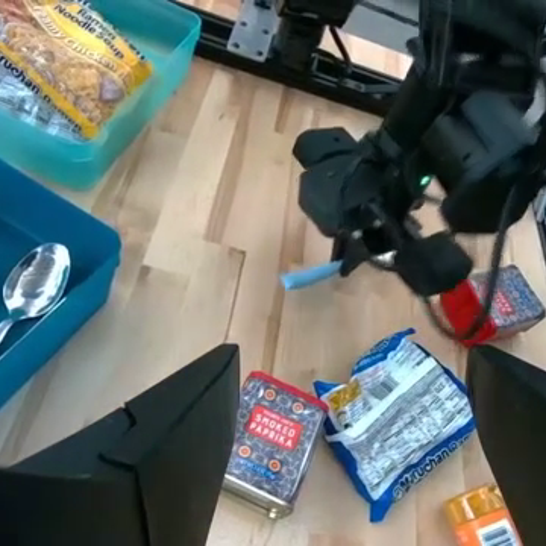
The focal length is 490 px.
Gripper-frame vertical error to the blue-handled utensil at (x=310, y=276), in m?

It's 0.099 m down.

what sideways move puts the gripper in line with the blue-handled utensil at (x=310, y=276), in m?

Maybe 0.015 m left.

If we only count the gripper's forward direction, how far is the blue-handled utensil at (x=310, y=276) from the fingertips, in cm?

Approx. 33.1 cm.

